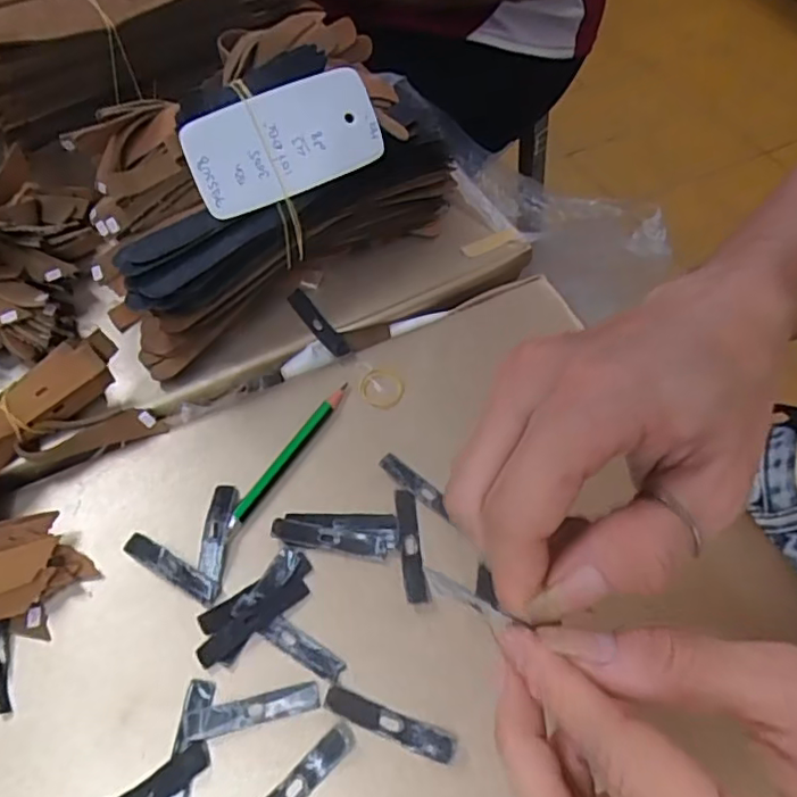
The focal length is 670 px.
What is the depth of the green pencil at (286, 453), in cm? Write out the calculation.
Edge pixels: (346, 383), (229, 528)
Physical size parallel to the image plane ≈ 9.3 cm
Size in pixels = √((346 − 229)² + (528 − 383)²) = 186 px
Distance = focal length × physical size / size in pixels = 670 × 9.3 / 186 = 33.5 cm
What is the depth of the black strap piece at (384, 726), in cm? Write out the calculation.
Edge pixels: (325, 697), (455, 752)
Physical size parallel to the image plane ≈ 5.6 cm
Size in pixels = √((455 − 325)² + (752 − 697)²) = 141 px
Distance = focal length × physical size / size in pixels = 670 × 5.6 / 141 = 26.6 cm
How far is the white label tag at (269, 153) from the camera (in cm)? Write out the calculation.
Edge pixels: (193, 177), (373, 106)
Physical size parallel to the image plane ≈ 10.2 cm
Size in pixels = √((373 − 193)² + (177 − 106)²) = 193 px
Distance = focal length × physical size / size in pixels = 670 × 10.2 / 193 = 35.4 cm
